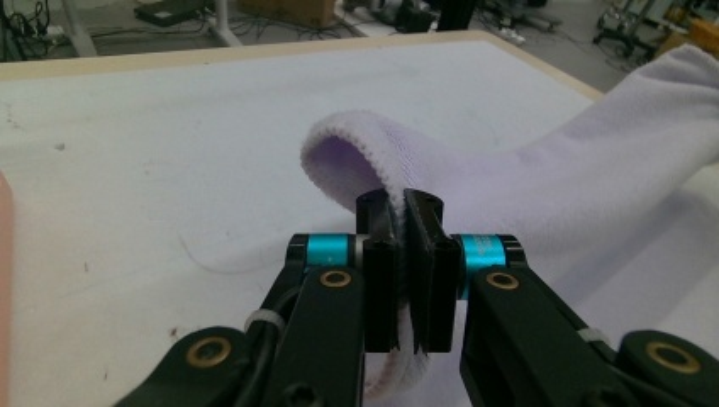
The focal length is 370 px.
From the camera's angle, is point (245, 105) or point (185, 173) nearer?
point (185, 173)

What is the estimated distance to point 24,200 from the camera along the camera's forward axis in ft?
0.638

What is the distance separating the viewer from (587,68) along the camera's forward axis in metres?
2.452

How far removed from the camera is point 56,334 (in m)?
0.150

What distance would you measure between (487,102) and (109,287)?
359 millimetres

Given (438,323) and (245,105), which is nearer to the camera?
(438,323)

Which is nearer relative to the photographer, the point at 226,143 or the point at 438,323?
the point at 438,323

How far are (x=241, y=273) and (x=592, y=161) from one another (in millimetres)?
216

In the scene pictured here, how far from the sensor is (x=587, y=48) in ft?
9.179

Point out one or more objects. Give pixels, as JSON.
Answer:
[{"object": "hem", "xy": [373, 160]}]

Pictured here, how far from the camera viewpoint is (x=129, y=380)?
14.3cm

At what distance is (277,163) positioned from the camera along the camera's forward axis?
0.827ft

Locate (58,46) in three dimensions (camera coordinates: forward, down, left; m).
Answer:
(1.490, -0.640, 1.229)

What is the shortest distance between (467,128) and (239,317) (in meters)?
0.257

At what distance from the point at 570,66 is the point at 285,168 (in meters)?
2.740

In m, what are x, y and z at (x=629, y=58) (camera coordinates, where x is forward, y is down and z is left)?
(2.806, -1.116, -2.076)

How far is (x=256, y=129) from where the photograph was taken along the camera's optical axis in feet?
0.908

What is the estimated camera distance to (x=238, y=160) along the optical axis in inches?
9.76
